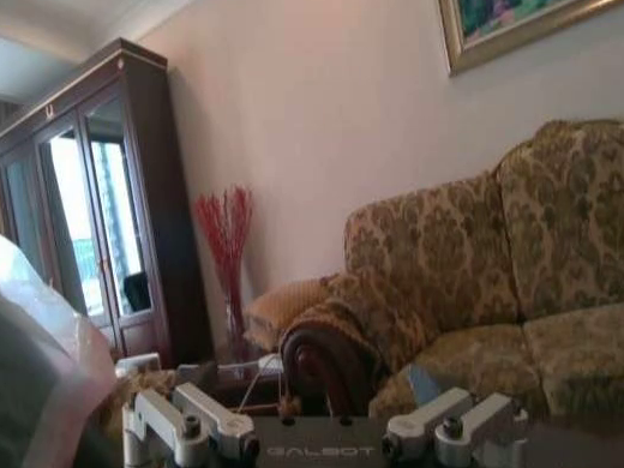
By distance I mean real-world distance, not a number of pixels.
The straight-line distance between pixel [105, 111] and pixel [574, 445] is 2.60 metres.
Of pixel [60, 172] and pixel [574, 445], the one farther from the camera is pixel [60, 172].
Between pixel [359, 85] and pixel [77, 226], the greater distance from the camera belongs to pixel [77, 226].
Pixel [105, 111] sits 2.39 metres from the camera.
The depth of pixel [233, 3] is 2.51 metres.
The camera is separated from pixel [363, 101] by 2.23 metres.
The real-world distance between pixel [363, 101] and pixel [60, 172] is approximately 2.10 metres.
